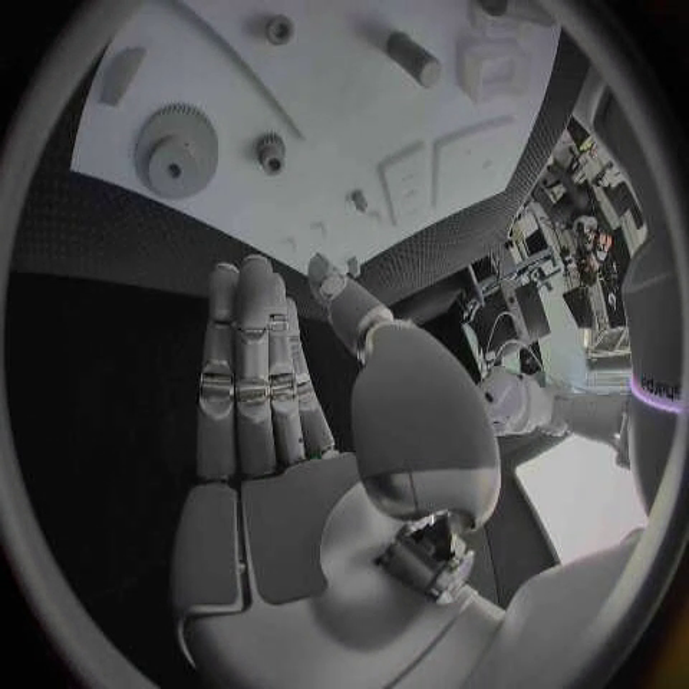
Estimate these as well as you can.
**Question:** Is the point at (272, 236) less than 0.4 m from the camera?
**Answer:** Yes

**Question:** Compute the norm of the vector from the point at (355, 217) to the small gear at (270, 151). Give it in meters.
**Answer:** 0.15

**Question:** What is the distance between the camera and the point at (345, 127) in meters?
**Answer:** 0.12

**Question:** The small gear at (270, 151) or the point at (435, 246), farther from camera?
**Answer:** point at (435, 246)

**Question:** Which one's further back, the point at (326, 227) or the point at (329, 142)?
**Answer:** point at (326, 227)

**Question:** Please compute the straight-line distance between the point at (272, 236) and the point at (484, 201). Give it in meters.
**Answer:** 0.37

**Question:** How far back from the lens is the point at (484, 201) in meters?
**Answer:** 0.26

**Question:** What is the depth value of the point at (355, 217) in meters?
**Answer:** 0.23

